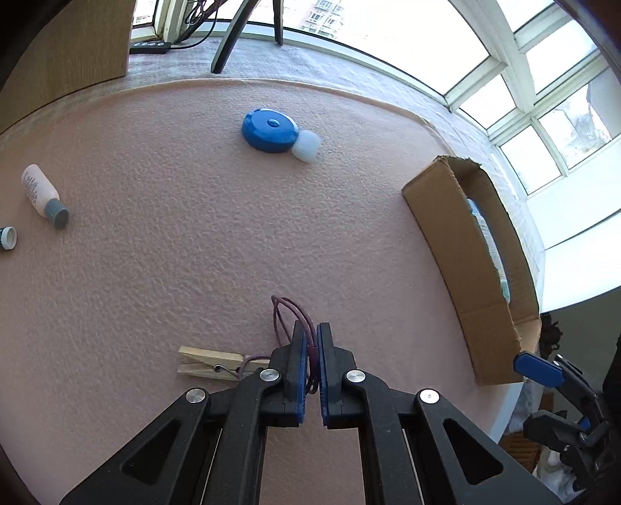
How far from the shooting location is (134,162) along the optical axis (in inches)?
4.97

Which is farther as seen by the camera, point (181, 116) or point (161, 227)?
point (181, 116)

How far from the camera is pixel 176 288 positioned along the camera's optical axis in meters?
0.12

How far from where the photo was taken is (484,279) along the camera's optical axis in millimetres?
182

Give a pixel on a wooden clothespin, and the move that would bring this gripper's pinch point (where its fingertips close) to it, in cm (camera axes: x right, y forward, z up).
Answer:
(212,363), offset (-5.2, -2.1, -1.7)

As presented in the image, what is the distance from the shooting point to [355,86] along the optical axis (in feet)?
1.05

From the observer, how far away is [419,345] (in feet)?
0.60

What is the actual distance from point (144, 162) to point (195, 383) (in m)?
0.15

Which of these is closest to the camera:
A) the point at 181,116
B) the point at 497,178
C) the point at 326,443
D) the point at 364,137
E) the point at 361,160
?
the point at 326,443

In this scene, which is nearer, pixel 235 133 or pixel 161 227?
pixel 161 227

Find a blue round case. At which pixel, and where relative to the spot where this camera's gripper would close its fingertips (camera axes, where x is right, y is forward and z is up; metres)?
(270, 130), offset (-0.034, 0.042, 0.145)

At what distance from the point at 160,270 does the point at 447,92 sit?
1007 millimetres

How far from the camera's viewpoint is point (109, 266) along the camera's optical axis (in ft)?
0.34

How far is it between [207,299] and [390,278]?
14.2cm

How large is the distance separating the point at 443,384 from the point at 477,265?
11.7 centimetres

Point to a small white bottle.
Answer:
(41, 194)

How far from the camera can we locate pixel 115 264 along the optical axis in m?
0.10

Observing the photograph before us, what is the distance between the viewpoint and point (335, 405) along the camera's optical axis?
6.6cm

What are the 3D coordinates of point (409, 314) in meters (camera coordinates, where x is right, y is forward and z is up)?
(0.083, 0.189, -0.042)

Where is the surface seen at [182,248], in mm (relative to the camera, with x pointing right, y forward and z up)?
(-77, 128, 10)
